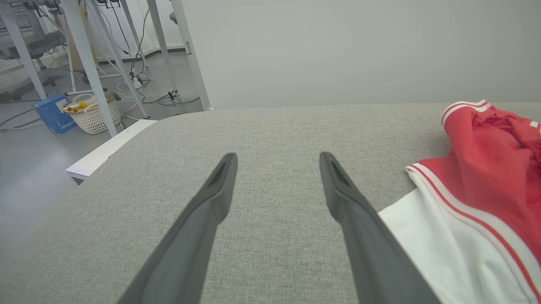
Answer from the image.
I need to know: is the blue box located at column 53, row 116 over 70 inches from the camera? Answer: no
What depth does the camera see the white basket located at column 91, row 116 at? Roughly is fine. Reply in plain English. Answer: Approximately 42 inches.
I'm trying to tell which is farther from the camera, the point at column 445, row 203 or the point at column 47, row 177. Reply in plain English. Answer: The point at column 47, row 177, I'd say.
